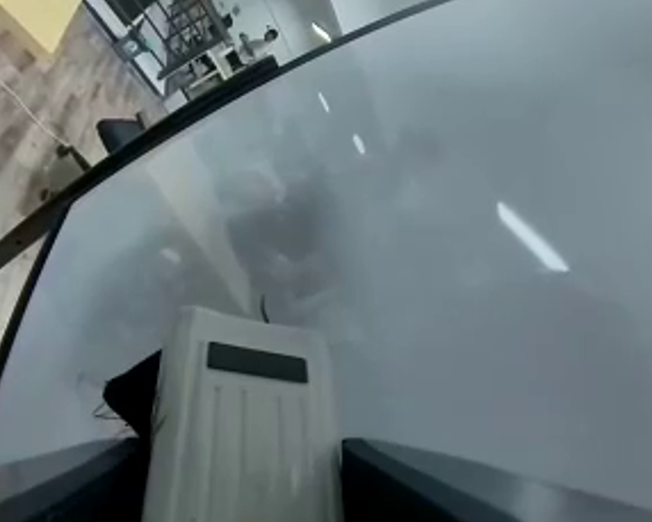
| the point at (233, 124) distance from viewpoint | 323 millimeters. |
| distance from camera to the point at (509, 242) | 146 millimeters. |
| camera depth of the point at (112, 3) | 2861 millimeters. |
| the point at (215, 320)/the point at (338, 308) farther from lens | The point at (338, 308). |
| the point at (272, 44) depth from viewpoint | 4609 millimeters. |
| camera-to-point at (19, 466) distance | 48 millimeters. |
| distance from the point at (338, 308) to the point at (19, 466) | 126 millimeters. |
